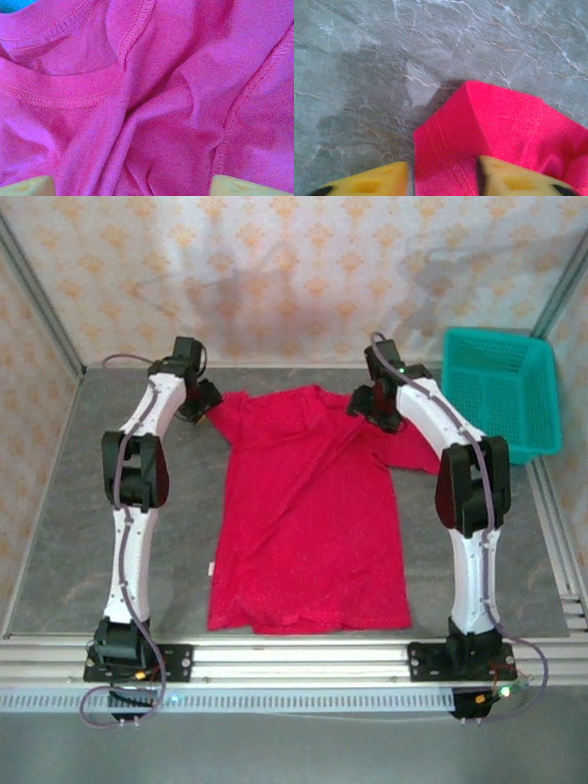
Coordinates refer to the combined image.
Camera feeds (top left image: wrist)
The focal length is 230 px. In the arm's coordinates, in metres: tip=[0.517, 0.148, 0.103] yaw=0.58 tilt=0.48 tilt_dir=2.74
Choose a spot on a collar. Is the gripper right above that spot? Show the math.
Collar: pixel (59, 94)
Where the gripper would land: (162, 142)
Offset right in the image ≈ -0.081 m
Offset up in the image ≈ 0.035 m
Image right, in the arm's axes = (cos(yaw), sin(yaw)) = (cos(0.58), sin(0.58)) = (0.836, 0.548)
Image up, in the arm's axes = (-sin(yaw), cos(yaw)) = (-0.548, 0.836)
Move = offset right × image right + offset up × image up = -0.081 × (0.836, 0.548) + 0.035 × (-0.548, 0.836) = (-0.087, -0.015) m
Goal = tip + move = (0.517, 0.148) + (-0.087, -0.015) = (0.430, 0.133) m
Distance to move = √((-0.087)² + (-0.015)²) = 0.088 m
Lined up (within 0.02 m)? 0.088 ≥ 0.02, so no
